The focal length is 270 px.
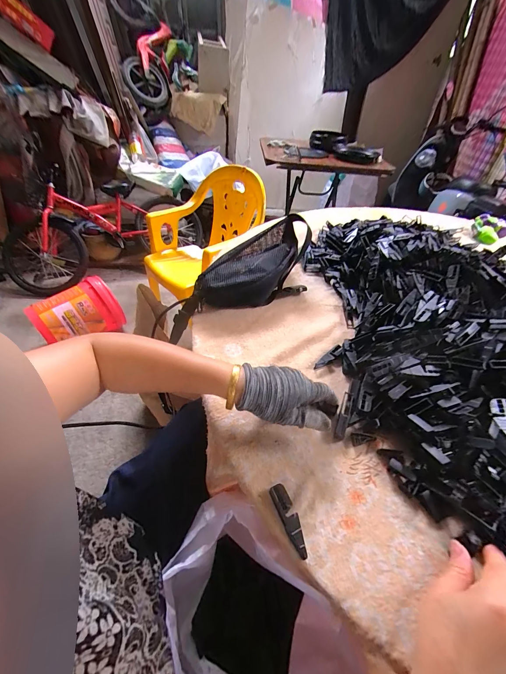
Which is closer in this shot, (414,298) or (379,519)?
(379,519)

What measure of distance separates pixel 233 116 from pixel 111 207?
4.473ft

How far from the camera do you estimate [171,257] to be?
1356 mm

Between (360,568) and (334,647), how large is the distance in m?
0.35

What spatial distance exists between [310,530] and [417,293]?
0.39 metres

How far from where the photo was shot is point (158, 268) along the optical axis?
1299 millimetres

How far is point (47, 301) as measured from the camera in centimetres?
120.8

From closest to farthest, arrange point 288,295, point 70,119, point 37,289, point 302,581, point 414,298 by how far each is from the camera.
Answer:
point 302,581 < point 414,298 < point 288,295 < point 70,119 < point 37,289

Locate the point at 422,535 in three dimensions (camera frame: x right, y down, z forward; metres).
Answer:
(0.173, 0.204, 0.275)

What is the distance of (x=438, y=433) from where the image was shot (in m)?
0.31

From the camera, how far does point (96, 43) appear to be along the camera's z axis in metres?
0.99

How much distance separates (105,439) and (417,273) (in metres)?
1.18

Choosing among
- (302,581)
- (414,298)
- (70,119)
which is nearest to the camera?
(302,581)

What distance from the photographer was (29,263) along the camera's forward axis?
1.60 meters

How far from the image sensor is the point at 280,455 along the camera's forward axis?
1.069 ft

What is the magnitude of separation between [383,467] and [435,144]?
2.75m

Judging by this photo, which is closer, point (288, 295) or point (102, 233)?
point (288, 295)

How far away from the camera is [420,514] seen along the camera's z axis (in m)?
0.29

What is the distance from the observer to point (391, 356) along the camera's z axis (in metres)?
0.39

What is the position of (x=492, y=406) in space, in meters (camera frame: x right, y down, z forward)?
(0.296, 0.086, 0.332)

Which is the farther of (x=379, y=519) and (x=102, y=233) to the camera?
(x=102, y=233)

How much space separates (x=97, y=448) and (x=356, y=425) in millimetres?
1062

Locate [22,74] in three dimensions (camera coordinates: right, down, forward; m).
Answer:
(-1.033, -1.180, 1.207)
